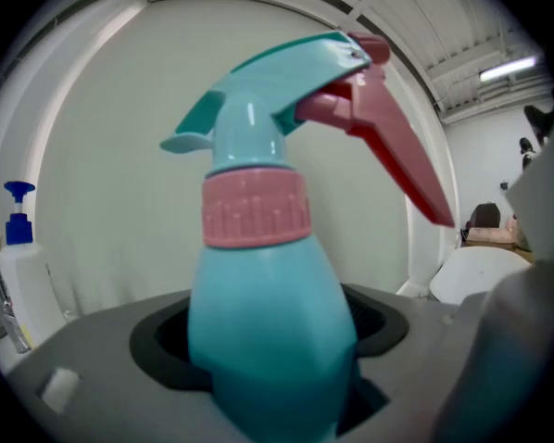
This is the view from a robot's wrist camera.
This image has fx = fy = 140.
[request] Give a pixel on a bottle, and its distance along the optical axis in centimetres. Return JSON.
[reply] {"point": [251, 215], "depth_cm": 5.3}
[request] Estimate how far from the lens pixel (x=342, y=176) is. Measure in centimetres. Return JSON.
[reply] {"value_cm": 40.3}
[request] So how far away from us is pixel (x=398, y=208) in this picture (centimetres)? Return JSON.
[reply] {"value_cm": 56.5}
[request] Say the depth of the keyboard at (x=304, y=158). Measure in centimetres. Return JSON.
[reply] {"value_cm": null}
